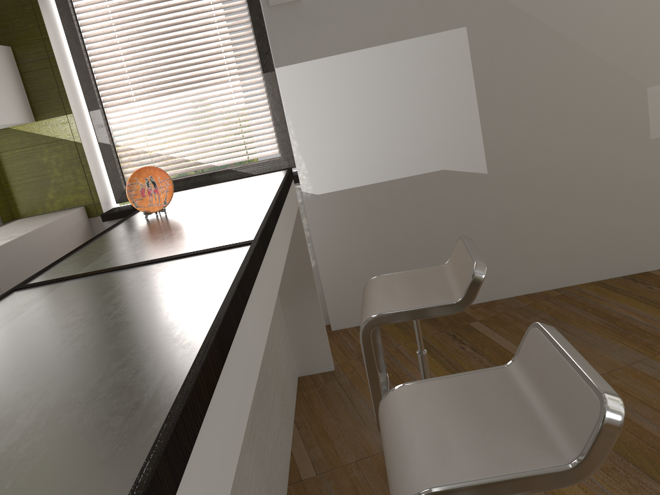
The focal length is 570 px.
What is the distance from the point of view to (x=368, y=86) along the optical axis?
10.7 feet

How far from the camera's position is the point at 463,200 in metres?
3.45

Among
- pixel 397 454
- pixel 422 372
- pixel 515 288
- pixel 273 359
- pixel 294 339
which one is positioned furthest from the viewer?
pixel 515 288

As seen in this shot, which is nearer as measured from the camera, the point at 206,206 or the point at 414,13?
the point at 206,206

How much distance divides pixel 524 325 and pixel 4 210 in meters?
3.17

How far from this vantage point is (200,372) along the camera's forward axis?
2.55 feet

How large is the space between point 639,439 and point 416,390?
50.4 inches

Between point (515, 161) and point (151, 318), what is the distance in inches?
111

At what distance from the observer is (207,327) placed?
0.94 meters

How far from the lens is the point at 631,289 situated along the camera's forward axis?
11.1ft

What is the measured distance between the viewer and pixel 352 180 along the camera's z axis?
3.41 metres

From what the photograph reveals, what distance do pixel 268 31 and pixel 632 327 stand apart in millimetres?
2512

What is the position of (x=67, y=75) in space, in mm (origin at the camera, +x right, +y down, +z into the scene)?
(-1580, -1040, 3447)

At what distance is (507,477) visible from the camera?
102cm

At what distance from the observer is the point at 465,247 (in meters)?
2.01

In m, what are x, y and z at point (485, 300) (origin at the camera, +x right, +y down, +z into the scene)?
(0.99, 0.34, 3.62)

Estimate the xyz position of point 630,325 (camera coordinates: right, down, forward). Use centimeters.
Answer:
(156, 40, 297)

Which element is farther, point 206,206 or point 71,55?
point 71,55

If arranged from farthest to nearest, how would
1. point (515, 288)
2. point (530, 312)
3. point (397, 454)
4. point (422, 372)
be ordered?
point (515, 288), point (530, 312), point (422, 372), point (397, 454)

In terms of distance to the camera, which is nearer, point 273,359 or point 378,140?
point 273,359

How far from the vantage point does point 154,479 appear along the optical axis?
57 cm

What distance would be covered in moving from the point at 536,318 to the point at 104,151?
2.82 m

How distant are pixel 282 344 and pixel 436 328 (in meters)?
1.03
